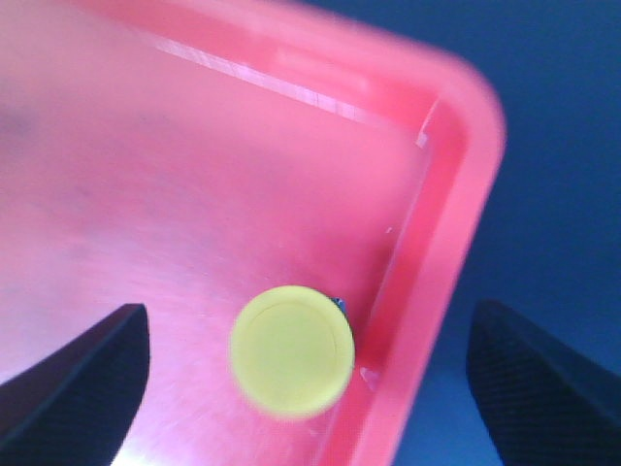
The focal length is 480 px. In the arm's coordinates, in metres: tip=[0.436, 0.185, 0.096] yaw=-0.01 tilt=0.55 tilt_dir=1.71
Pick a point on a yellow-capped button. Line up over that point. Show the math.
Yellow-capped button: pixel (292, 340)
Where the gripper would land: (314, 331)
Error right in the image ≈ -0.006 m
Error up in the image ≈ -0.003 m
Image right, in the arm's axes = (cos(yaw), sin(yaw)) = (cos(-0.01), sin(-0.01)) = (1.000, -0.010)
Image up, in the arm's axes = (-sin(yaw), cos(yaw)) = (0.010, 1.000)
Move = error right × image right + error up × image up = -0.006 × (1.000, -0.010) + (-0.003) × (0.010, 1.000) = (-0.006, -0.003) m
Target = tip + move = (0.436, 0.185) + (-0.006, -0.003) = (0.430, 0.182) m
Distance to move = √((-0.006)² + (-0.003)²) = 0.007 m
Already lined up (within 0.02 m)? 0.007 < 0.02, so yes
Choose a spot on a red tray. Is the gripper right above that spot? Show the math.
Red tray: pixel (206, 154)
Where the gripper would land: (314, 331)
Error right in the image ≈ -0.060 m
Error up in the image ≈ 0.081 m
Image right, in the arm's axes = (cos(yaw), sin(yaw)) = (cos(-0.01), sin(-0.01)) = (1.000, -0.010)
Image up, in the arm's axes = (-sin(yaw), cos(yaw)) = (0.010, 1.000)
Move = error right × image right + error up × image up = -0.060 × (1.000, -0.010) + 0.081 × (0.010, 1.000) = (-0.059, 0.082) m
Target = tip + move = (0.436, 0.185) + (-0.059, 0.082) = (0.377, 0.267) m
Distance to move = √((-0.059)² + 0.082²) = 0.101 m
Lined up (within 0.02 m)? 0.101 ≥ 0.02, so no
